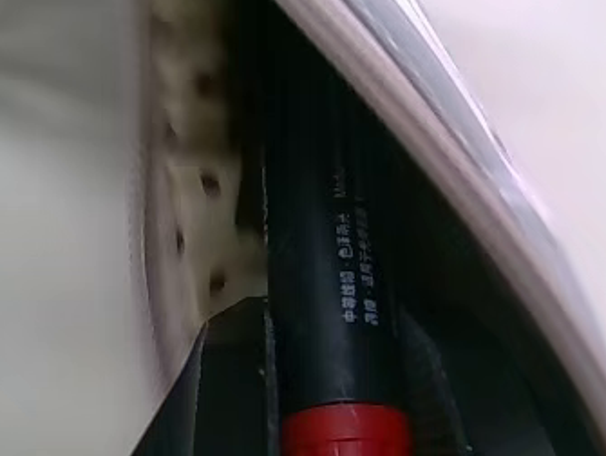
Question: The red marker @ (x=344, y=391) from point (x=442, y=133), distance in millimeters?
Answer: 29

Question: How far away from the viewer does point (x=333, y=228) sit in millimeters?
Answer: 89

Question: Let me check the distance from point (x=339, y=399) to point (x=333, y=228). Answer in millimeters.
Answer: 23

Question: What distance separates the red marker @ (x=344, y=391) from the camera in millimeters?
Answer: 76

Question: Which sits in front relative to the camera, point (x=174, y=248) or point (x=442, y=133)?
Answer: point (x=442, y=133)

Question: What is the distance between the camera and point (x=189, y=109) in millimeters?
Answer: 106

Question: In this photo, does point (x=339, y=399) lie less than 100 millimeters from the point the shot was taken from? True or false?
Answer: True.

